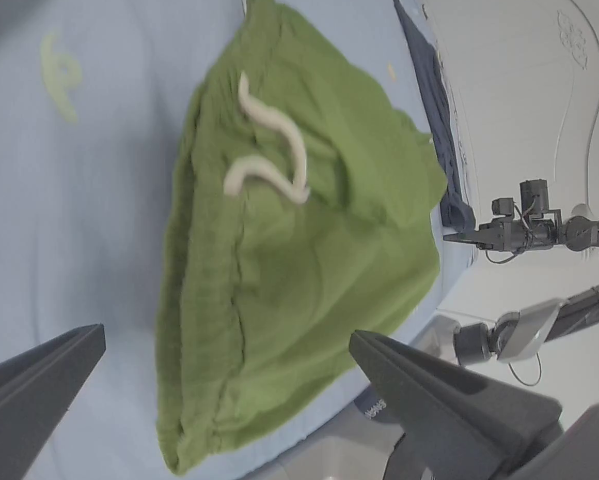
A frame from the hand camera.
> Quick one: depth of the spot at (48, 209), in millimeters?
It's roughly 85 mm from the lens.
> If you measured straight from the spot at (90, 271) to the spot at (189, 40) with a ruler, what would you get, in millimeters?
Best guess: 155 mm.
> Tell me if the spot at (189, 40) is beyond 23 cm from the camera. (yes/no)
No.
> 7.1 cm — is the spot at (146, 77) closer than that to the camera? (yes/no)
No.
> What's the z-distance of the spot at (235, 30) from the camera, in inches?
Approximately 6.4 in.
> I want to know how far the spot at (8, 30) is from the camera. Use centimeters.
Roughly 5.3 cm.
